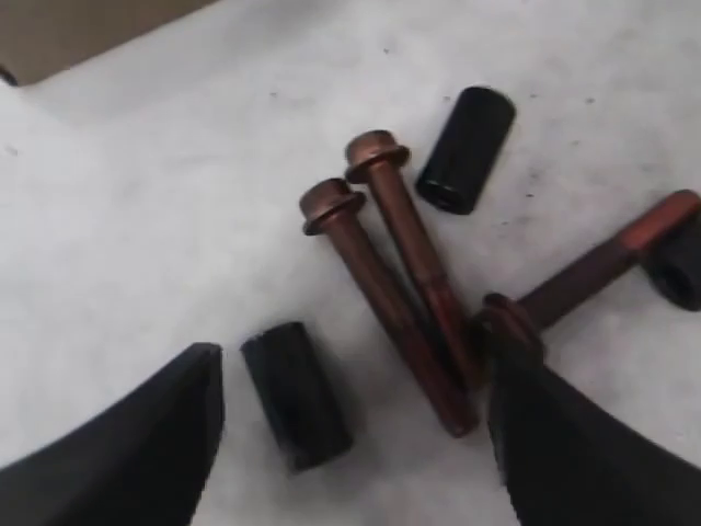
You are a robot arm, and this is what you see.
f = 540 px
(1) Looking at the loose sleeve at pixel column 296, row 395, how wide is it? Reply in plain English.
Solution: 1.8 centimetres, roughly.
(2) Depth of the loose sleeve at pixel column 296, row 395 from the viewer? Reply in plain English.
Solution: It's 13.4 centimetres away.
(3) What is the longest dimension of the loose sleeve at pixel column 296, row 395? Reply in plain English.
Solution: Around 3.5 centimetres long.
